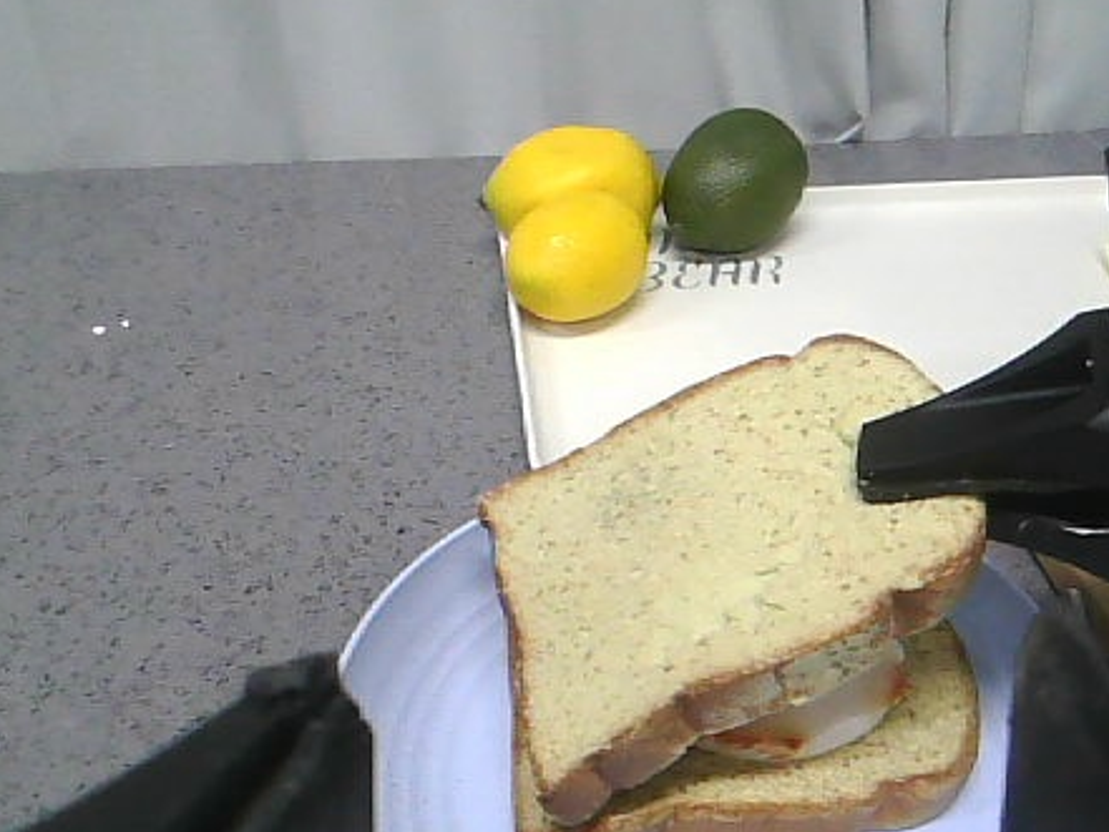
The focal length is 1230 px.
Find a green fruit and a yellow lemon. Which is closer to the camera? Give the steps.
Green fruit: at (740, 174), depth ≈ 60.4 cm
Yellow lemon: at (577, 255), depth ≈ 54.9 cm
Compare the depths: 54.9 < 60.4
Answer: yellow lemon
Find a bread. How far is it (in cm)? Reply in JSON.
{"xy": [896, 777], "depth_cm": 34.8}
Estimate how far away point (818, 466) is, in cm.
34.9
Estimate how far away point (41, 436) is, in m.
0.495
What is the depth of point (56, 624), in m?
0.413
